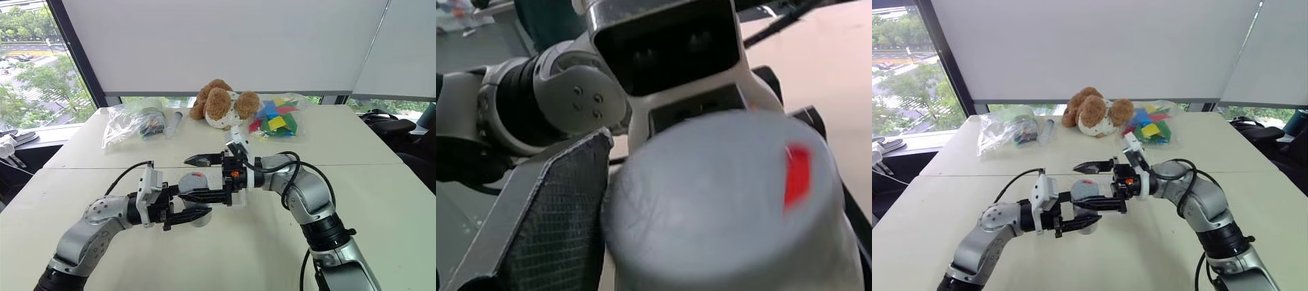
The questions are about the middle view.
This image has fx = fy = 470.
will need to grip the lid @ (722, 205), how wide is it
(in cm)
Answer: 4.5
